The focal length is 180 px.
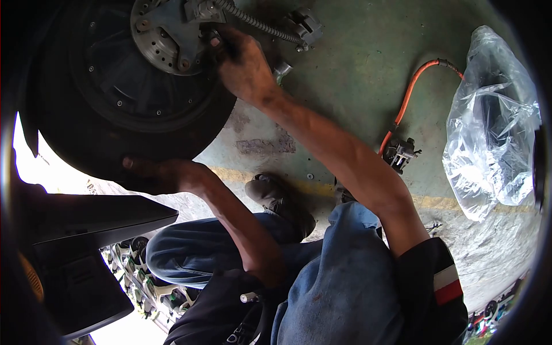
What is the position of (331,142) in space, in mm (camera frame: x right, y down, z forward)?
(73, -38, 226)

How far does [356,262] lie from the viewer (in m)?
0.151

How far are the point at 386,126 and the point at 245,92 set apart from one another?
0.330m

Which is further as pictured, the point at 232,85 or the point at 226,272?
the point at 226,272

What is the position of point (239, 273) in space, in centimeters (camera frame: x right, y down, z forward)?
(-7.7, 20.7, 31.3)

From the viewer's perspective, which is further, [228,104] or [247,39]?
[228,104]

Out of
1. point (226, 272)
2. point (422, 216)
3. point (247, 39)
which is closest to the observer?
point (247, 39)

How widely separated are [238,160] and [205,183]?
13.00 inches

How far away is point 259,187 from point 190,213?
0.658m

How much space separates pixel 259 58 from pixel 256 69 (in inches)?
0.66

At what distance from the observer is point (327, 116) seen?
0.399m

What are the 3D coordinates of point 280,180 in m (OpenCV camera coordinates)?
(0.010, 0.028, 0.535)

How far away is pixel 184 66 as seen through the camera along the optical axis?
173mm

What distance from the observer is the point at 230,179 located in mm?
628

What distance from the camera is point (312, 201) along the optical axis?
0.545 metres

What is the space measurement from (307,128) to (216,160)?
0.457m

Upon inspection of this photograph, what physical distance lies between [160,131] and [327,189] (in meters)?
0.447

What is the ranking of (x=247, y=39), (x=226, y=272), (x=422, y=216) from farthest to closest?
(x=422, y=216) → (x=226, y=272) → (x=247, y=39)

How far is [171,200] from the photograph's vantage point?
929mm

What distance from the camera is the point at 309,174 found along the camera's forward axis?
50.3cm

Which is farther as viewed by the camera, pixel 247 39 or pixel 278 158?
pixel 278 158

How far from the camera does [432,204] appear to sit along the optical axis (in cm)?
39.4

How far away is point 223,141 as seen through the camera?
1.799 ft
